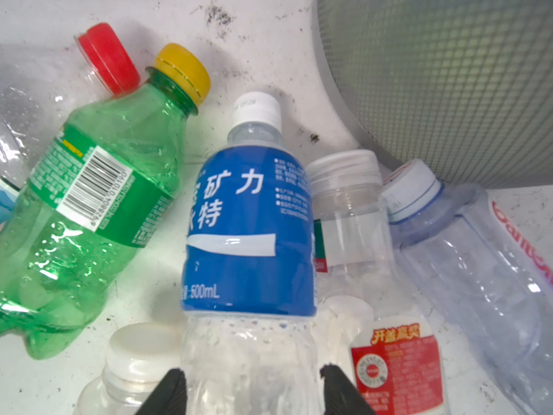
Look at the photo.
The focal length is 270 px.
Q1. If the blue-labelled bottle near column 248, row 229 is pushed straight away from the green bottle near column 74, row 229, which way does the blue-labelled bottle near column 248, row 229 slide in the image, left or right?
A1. right

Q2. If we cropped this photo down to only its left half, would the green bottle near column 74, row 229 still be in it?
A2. yes

